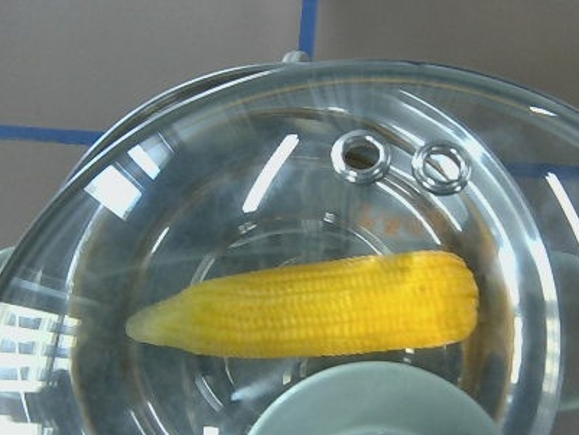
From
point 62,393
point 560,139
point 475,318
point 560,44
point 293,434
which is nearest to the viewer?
point 293,434

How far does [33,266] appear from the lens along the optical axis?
220 millimetres

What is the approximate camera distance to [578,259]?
0.764ft

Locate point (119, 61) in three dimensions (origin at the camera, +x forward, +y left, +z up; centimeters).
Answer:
(46.1, 11.4, 10.5)

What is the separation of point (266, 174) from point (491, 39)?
268 millimetres

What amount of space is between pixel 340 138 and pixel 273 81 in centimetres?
3.0

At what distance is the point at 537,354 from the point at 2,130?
370 millimetres

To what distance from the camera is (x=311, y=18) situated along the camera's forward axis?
0.45 meters

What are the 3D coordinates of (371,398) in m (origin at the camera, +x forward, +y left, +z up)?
(0.163, -0.020, -0.045)

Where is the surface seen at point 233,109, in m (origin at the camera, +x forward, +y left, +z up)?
(0.223, 0.018, 0.036)

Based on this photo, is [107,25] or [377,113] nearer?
[377,113]

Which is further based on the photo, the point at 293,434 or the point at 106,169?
the point at 106,169

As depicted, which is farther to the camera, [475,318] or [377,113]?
[475,318]

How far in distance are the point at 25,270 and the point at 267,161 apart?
8.8 cm

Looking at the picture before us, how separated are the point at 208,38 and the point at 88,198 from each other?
0.26 meters

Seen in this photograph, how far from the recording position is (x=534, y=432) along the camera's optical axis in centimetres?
26.5

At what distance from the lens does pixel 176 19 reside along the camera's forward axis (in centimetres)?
46.2

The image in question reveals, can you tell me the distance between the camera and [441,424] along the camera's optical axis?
0.520 ft

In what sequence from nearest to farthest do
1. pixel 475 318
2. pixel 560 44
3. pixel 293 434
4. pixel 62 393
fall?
pixel 293 434
pixel 62 393
pixel 475 318
pixel 560 44

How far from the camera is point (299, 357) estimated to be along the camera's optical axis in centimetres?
26.3

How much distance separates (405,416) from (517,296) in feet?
0.38

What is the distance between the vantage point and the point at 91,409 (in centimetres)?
23.7

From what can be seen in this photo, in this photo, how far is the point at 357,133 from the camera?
0.23 metres
